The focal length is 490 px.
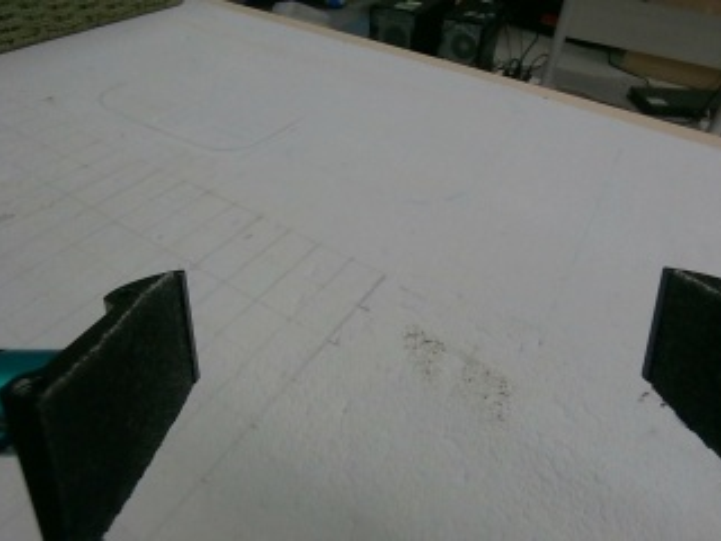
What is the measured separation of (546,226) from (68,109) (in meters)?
0.331

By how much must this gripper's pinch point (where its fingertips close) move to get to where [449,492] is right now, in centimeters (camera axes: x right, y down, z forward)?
(1.9, 6.7, 5.0)

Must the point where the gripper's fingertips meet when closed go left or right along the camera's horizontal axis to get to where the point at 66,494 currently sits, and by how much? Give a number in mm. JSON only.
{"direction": "left", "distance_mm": 45}

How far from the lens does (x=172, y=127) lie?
334mm

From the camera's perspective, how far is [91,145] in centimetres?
31.1

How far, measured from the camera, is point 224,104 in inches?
14.27

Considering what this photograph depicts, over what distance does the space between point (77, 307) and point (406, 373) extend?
0.144 metres

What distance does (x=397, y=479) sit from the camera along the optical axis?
165 millimetres

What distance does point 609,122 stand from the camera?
37.3 centimetres

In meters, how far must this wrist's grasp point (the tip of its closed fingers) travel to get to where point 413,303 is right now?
0.113

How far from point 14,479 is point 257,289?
0.362 feet

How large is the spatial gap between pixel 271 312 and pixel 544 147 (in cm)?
23.2

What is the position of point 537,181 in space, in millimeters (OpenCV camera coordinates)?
(111, -56, 306)

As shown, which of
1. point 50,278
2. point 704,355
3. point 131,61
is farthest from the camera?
point 131,61

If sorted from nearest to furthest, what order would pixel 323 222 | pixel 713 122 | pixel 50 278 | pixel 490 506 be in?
1. pixel 490 506
2. pixel 50 278
3. pixel 323 222
4. pixel 713 122

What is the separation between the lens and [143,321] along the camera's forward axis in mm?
77

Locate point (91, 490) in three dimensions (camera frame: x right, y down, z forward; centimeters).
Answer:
(-3.5, 2.8, 6.3)

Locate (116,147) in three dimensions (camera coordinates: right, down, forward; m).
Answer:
(-0.155, -0.078, 0.311)

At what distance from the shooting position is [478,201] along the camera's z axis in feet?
0.939

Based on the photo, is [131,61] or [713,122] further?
[713,122]

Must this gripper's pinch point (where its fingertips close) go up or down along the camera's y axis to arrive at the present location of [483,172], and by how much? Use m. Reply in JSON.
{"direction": "up", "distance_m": 0.069}

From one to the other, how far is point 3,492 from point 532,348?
0.647 ft

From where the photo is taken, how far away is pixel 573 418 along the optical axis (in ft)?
0.606

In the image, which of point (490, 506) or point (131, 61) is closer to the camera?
point (490, 506)

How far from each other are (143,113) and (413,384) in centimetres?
28.0

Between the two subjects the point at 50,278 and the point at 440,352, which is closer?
the point at 440,352

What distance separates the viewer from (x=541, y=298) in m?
0.231
